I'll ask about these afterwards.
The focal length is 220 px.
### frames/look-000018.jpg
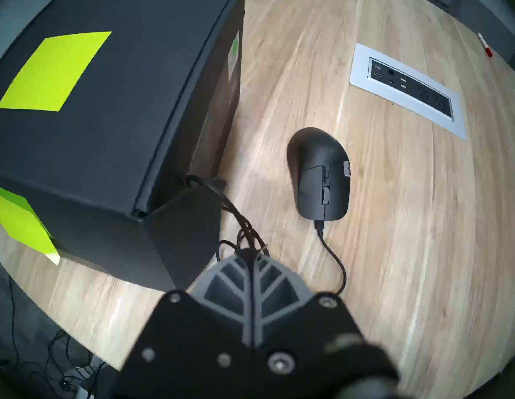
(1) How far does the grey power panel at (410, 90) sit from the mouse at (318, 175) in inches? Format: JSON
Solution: {"estimate_in": 11.3}
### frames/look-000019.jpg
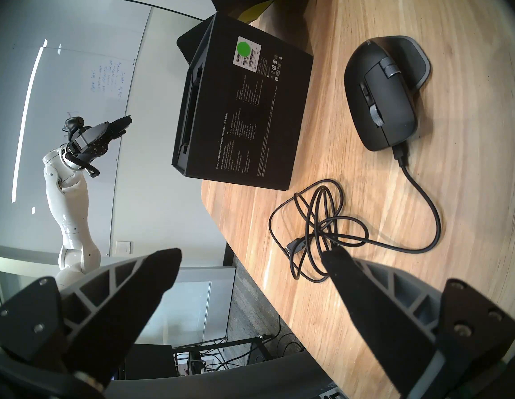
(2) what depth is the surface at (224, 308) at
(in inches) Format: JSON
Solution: {"estimate_in": 93.3}
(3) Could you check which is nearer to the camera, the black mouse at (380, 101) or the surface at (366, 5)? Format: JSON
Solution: {"estimate": "black mouse at (380, 101)"}
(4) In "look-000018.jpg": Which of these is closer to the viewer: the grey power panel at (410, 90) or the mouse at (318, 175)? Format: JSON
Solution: {"estimate": "mouse"}
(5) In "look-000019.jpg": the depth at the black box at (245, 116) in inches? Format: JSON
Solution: {"estimate_in": 10.9}
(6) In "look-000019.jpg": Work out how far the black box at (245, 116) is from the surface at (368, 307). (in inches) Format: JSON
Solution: {"estimate_in": 10.1}
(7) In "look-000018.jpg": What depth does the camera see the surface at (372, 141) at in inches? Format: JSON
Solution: {"estimate_in": 12.0}
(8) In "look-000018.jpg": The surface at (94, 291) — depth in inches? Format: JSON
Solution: {"estimate_in": 8.5}
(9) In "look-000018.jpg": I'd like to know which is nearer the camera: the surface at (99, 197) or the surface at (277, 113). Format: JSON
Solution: {"estimate": "surface at (99, 197)"}
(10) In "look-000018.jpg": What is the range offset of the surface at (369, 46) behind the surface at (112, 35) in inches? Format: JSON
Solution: {"estimate_in": 9.5}
